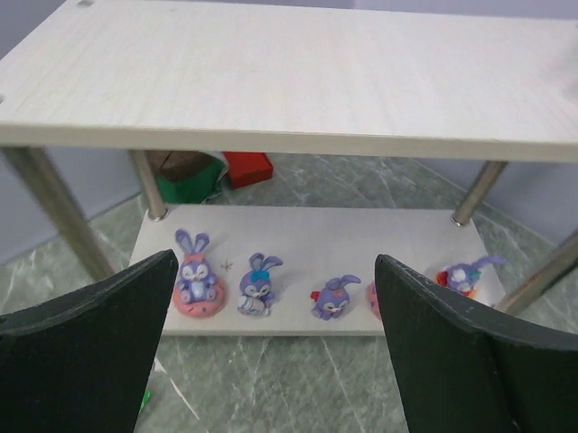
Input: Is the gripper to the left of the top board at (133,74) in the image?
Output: no
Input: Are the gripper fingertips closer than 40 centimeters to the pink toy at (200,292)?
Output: yes
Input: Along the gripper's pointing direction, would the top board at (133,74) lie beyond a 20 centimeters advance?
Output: no
